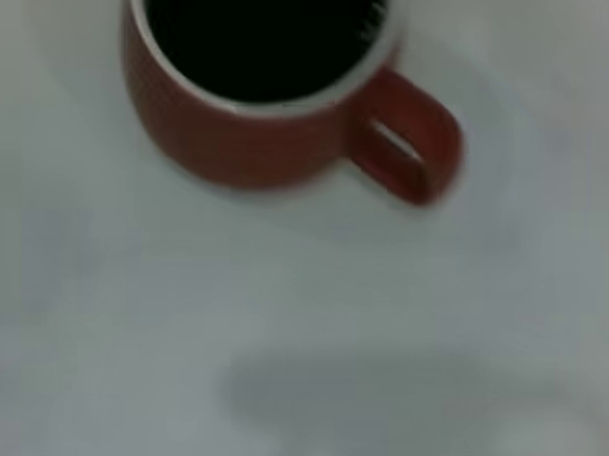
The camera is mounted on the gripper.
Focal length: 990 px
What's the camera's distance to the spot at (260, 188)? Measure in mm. approximately 361 millimeters
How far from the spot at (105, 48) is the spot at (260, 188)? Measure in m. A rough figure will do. approximately 0.08 meters
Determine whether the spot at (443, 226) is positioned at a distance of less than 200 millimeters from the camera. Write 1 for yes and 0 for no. 0
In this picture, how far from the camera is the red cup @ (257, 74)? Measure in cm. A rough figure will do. approximately 35 centimeters
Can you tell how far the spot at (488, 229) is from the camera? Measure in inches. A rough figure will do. approximately 15 inches
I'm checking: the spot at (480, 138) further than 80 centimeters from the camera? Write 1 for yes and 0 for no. 0
